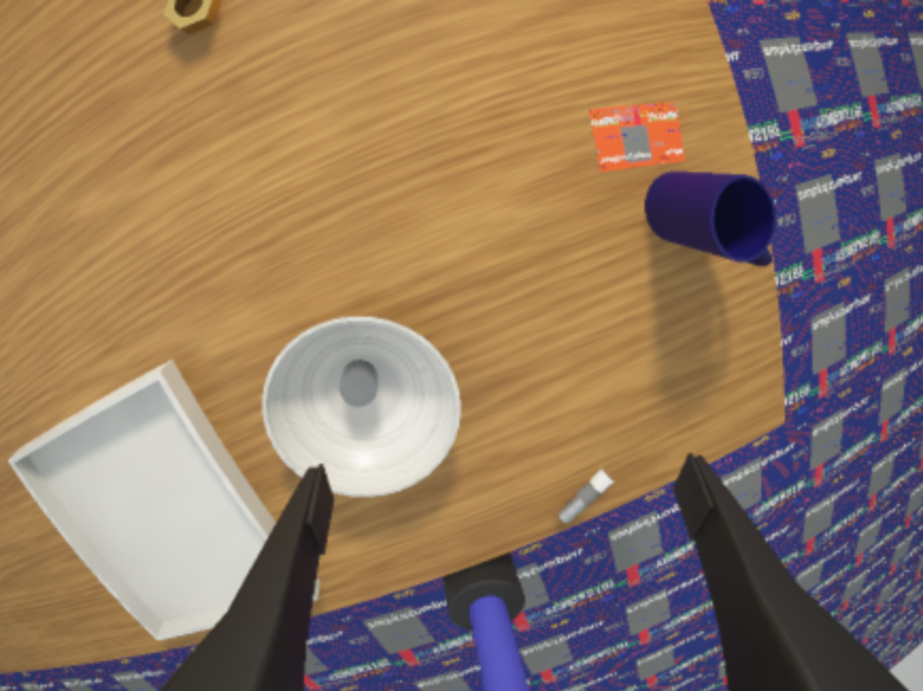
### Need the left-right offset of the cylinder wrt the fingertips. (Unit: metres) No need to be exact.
Looks like 0.09 m to the left.

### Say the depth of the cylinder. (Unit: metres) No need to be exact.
That's 0.39 m.

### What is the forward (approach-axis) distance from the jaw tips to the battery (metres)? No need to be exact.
0.22 m or so.

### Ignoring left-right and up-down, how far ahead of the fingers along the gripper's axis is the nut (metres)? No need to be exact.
Roughly 0.32 m.

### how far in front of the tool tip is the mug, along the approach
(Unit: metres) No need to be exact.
0.25 m forward.

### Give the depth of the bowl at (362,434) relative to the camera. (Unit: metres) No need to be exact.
I'd say 0.44 m.

